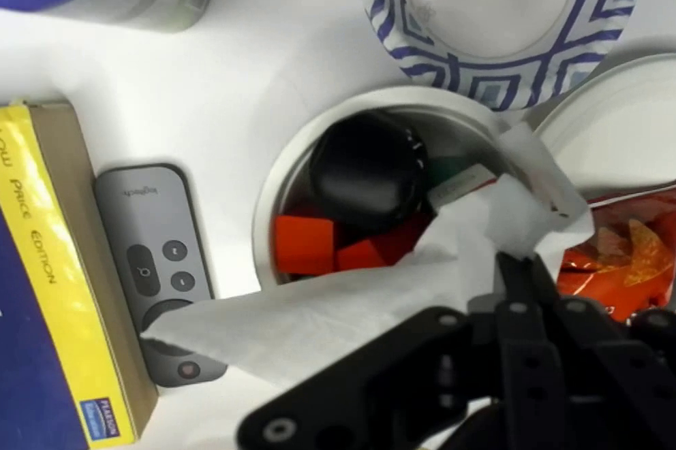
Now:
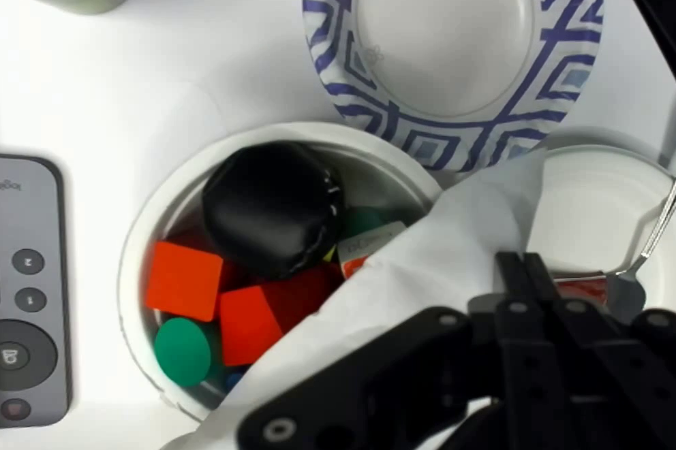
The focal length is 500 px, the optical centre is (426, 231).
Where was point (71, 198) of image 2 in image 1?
[196, 192]
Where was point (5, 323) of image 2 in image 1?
[168, 302]
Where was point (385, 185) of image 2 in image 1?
[459, 133]
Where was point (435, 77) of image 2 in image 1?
[486, 21]
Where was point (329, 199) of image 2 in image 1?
[415, 154]
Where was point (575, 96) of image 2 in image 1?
[629, 10]
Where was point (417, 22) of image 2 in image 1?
out of view
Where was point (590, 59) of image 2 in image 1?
out of view
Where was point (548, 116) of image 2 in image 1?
[604, 36]
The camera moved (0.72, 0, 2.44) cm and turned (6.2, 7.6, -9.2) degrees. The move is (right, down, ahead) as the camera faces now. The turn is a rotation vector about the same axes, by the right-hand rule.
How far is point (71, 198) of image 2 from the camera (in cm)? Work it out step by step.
In image 1: (196, 192)
Lens distortion: small
Without the rotation = (196, 192) rotated by (-6.2, -7.6, 9.2) degrees = (118, 201)
Shift in x = 118 − 71 = 47 px
Pixels from centre = 118 − 426 = -308 px
Depth = (focal length × move right − pixels from centre × move ahead) / shift = (500 × 0.72 − (-308) × 2.44) / 47 = (360 − (-751.52)) / 47 = 1111.52 / 47 = 23.6 cm
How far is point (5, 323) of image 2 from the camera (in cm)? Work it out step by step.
In image 1: (168, 302)
Lens distortion: small
Without the rotation = (168, 302) rotated by (-6.2, -7.6, 9.2) degrees = (58, 314)
Shift in x = 58 − 5 = 53 px
Pixels from centre = 58 − 426 = -368 px
Depth = (focal length × move right − pixels from centre × move ahead) / shift = (500 × 0.72 − (-368) × 2.44) / 53 = (360 − (-897.92)) / 53 = 1257.92 / 53 = 23.7 cm
